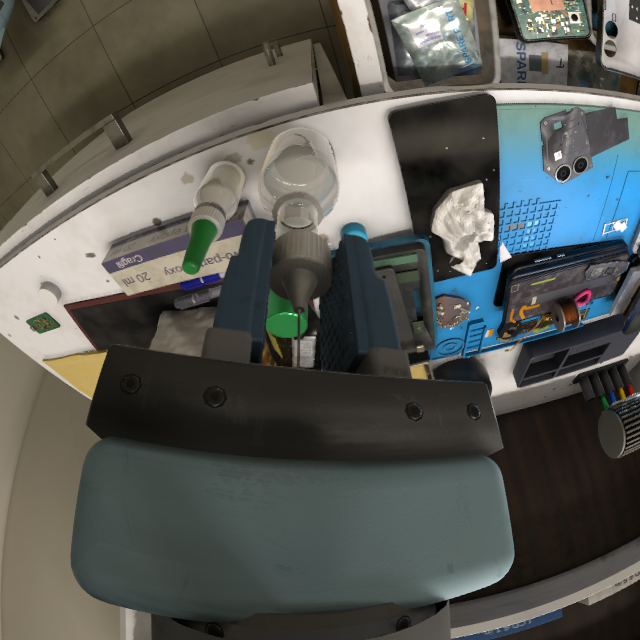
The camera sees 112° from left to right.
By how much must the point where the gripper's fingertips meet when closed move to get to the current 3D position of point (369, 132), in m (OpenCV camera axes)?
(0.040, -0.098, 0.055)

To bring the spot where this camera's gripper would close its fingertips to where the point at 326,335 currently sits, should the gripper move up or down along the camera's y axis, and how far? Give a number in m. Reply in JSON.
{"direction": "down", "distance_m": 0.028}

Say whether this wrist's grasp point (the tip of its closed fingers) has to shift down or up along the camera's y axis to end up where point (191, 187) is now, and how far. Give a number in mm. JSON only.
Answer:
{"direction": "up", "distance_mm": 73}

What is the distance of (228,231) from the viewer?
0.214 meters

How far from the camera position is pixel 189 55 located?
24.94 inches

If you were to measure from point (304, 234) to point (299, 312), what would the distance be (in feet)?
0.101

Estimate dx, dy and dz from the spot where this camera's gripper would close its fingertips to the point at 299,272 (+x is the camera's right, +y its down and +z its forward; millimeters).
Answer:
(1, 6, -13)

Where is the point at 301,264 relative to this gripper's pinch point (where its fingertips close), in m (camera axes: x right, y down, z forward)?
(0.002, 0.003, -0.014)

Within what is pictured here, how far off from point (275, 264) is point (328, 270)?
0.019 meters

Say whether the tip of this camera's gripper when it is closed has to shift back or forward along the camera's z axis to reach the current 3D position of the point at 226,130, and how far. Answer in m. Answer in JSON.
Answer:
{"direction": "forward", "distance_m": 0.069}

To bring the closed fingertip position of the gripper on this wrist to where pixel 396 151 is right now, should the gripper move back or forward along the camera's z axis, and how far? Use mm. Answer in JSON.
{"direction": "forward", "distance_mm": 60}

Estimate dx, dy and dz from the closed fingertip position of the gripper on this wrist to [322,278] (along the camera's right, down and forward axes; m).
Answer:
(0.009, 0.007, -0.008)

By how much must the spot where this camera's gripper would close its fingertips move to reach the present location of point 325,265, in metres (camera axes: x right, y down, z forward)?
(0.010, 0.003, -0.013)

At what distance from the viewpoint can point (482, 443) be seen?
0.224 feet

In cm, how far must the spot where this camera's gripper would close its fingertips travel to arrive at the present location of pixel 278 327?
6.6

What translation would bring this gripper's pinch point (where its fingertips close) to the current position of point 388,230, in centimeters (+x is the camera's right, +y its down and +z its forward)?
(6.2, -4.8, 12.0)

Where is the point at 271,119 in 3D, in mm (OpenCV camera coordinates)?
(-33, -135, 190)

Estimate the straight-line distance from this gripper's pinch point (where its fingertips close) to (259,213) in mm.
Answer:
124

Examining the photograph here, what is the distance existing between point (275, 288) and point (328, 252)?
0.082 feet

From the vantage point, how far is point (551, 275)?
25.5cm
